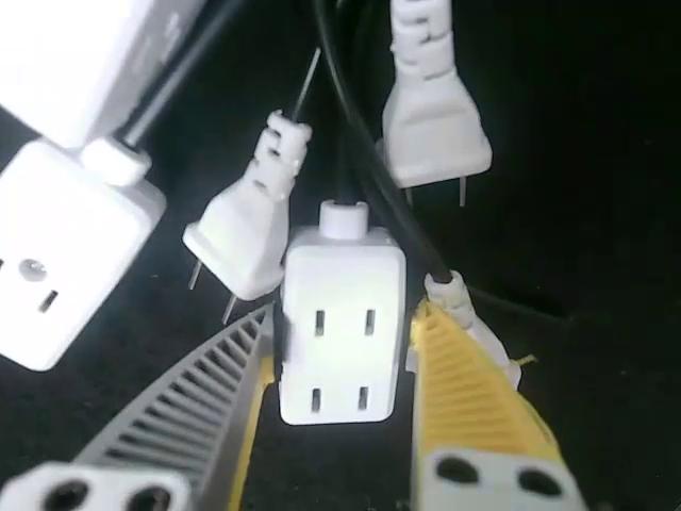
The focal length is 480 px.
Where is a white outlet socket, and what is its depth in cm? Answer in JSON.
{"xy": [341, 351], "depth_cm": 12.3}
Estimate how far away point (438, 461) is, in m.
0.074
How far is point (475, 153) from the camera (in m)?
0.102
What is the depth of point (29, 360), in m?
0.123
